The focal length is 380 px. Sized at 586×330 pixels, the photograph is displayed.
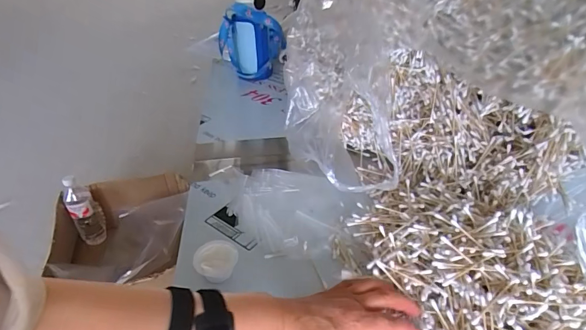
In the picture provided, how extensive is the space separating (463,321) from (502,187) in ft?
0.701

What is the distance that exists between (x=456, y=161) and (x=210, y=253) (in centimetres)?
38.1

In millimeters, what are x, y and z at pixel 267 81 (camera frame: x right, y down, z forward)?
(-64, -211, 945)

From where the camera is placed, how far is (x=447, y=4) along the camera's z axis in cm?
53.1

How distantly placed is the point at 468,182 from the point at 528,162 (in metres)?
0.078

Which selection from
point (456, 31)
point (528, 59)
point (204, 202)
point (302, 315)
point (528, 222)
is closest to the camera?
point (302, 315)

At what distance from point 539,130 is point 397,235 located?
23.3 cm

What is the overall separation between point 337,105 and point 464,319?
14.61 inches

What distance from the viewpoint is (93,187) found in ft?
3.605

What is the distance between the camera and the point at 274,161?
0.683 metres

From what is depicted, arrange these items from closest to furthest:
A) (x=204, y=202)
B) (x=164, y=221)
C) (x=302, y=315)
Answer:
(x=302, y=315)
(x=204, y=202)
(x=164, y=221)

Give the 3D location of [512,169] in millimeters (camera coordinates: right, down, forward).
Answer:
(300, 6, 513)

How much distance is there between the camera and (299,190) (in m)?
0.583

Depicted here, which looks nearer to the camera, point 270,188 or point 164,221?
point 270,188

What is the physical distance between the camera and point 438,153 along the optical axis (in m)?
0.575

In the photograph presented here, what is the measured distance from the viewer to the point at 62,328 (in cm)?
26.4

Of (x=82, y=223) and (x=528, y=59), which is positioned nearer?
(x=528, y=59)

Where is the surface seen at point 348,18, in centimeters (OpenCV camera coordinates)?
(8.4, -22.3, 57.2)

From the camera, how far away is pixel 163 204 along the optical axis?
1.122 metres

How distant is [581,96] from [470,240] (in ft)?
0.704

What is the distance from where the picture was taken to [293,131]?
2.103 feet

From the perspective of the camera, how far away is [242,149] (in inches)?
28.25
